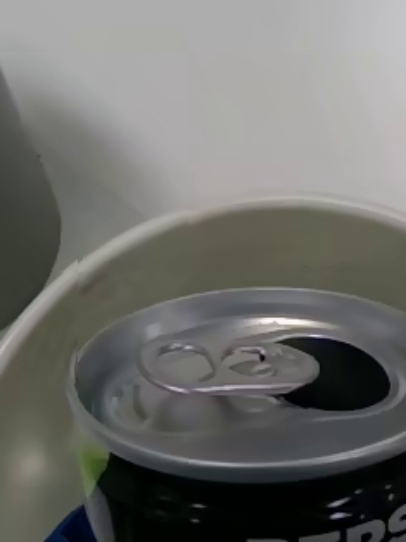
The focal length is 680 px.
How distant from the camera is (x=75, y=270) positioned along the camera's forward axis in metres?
0.226

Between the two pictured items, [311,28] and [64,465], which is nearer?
[64,465]

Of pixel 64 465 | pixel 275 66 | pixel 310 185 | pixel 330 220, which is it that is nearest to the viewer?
pixel 330 220

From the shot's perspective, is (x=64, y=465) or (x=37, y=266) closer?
(x=64, y=465)

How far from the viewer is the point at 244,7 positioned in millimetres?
532

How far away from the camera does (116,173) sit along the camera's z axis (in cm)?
49.1

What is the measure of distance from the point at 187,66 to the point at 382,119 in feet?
0.497

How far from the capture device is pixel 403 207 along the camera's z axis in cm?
46.7

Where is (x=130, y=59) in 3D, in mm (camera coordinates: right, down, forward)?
(-54, -160, 522)

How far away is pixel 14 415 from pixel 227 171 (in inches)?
11.48

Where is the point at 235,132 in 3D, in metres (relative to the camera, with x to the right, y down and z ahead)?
(0.024, -0.101, 0.495)

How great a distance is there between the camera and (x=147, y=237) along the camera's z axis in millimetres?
227

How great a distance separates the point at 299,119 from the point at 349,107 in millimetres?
39

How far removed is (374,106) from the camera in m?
0.496

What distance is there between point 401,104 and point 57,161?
0.835ft

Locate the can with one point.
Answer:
[268, 482]

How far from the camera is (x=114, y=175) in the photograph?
490mm

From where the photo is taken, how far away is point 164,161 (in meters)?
0.491
